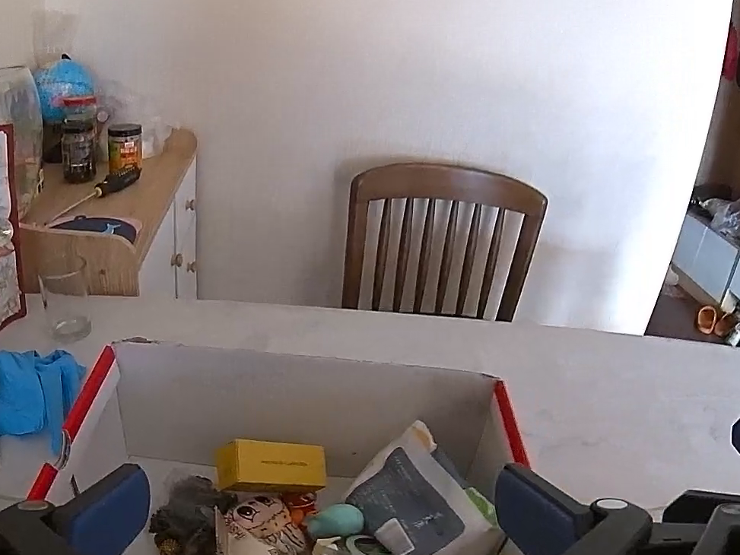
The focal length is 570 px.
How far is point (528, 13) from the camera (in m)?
1.048
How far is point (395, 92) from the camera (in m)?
1.142
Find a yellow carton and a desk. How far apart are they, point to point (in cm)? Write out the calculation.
Yellow carton: pixel (271, 464), depth ≈ 37.7 cm
Desk: pixel (634, 383), depth ≈ 59.5 cm
Difference across the image ≈ 40.1 cm
Depth difference = 59.5 - 37.7 = 21.8 cm
Total distance = sqrt(difference across the image^2 + depth difference^2) = sqrt(40.1^2 + 21.8^2) = 45.6 cm
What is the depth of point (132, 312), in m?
0.623
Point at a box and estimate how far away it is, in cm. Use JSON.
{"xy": [300, 372], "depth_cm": 39.3}
